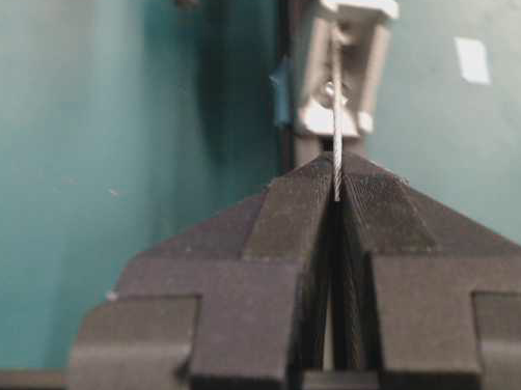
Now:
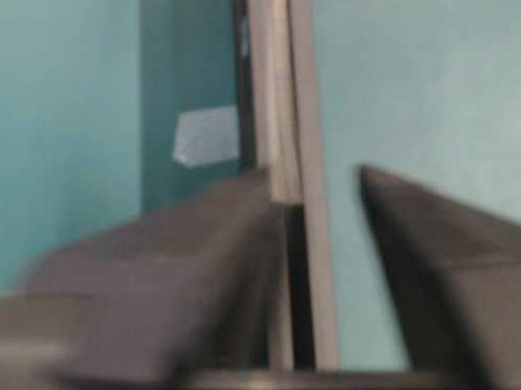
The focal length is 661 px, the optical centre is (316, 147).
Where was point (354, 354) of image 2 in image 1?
out of view
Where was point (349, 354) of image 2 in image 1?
out of view
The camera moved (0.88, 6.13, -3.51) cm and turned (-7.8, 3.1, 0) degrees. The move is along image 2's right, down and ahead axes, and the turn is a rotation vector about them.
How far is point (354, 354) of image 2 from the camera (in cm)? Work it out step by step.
Match in image 1: out of view, so can't triangulate
Depth by eye ≈ 20.8 cm
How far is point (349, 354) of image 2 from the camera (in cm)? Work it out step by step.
Match in image 1: out of view, so can't triangulate
Depth by eye ≈ 20.8 cm
